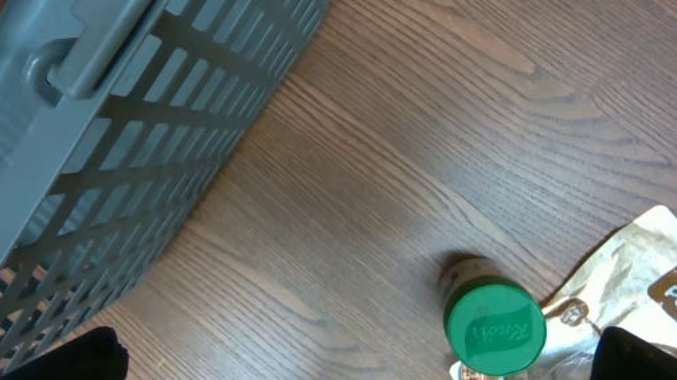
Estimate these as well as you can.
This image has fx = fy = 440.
the surface at (x=587, y=89) distance from viewpoint ... 14.0 inches.
dist the surface at (x=511, y=132) to the surface at (x=411, y=246) ... 5.0 inches.
the surface at (x=230, y=245) distance from lens ... 16.0 inches.
